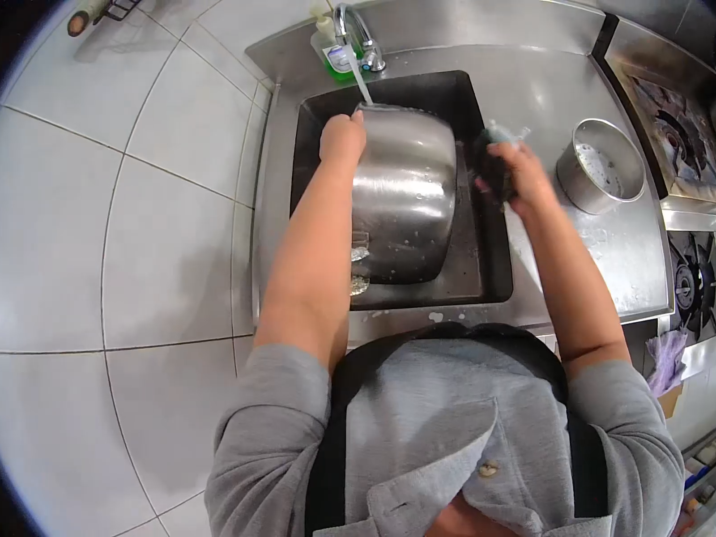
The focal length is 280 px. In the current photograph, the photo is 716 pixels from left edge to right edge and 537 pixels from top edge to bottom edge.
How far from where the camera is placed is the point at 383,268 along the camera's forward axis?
0.486 meters

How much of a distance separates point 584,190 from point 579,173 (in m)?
0.033

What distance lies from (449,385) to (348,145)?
316mm

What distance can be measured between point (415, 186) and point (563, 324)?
0.951 ft

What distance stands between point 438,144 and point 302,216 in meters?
0.267

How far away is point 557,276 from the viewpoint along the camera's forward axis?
10.20 inches

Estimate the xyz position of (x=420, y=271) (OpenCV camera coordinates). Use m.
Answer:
(0.112, 0.005, 0.489)

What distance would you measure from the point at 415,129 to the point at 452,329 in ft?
1.190

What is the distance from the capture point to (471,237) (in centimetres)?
70.3

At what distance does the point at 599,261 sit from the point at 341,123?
1.628 ft

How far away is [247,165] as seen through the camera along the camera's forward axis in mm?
614

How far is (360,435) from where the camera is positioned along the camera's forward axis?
161 mm

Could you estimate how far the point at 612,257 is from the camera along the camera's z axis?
337 mm

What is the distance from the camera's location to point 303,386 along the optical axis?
0.648 feet

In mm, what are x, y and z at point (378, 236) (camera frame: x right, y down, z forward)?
(31, -51, 436)

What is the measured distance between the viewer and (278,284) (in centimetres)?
27.9

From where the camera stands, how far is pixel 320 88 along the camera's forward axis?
1.904 ft

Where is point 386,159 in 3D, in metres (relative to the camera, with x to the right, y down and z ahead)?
(0.043, -0.173, 0.411)
